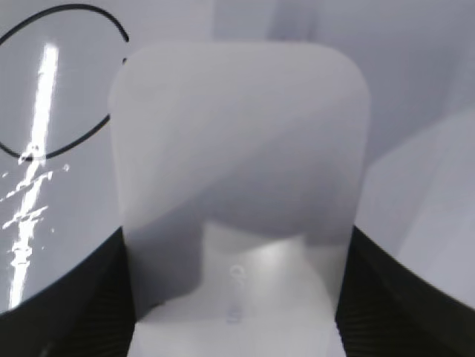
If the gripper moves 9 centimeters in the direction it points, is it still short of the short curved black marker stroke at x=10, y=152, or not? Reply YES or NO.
NO

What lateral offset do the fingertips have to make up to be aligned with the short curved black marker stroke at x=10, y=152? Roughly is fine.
left by 11 centimeters

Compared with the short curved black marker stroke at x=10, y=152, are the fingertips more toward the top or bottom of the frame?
bottom

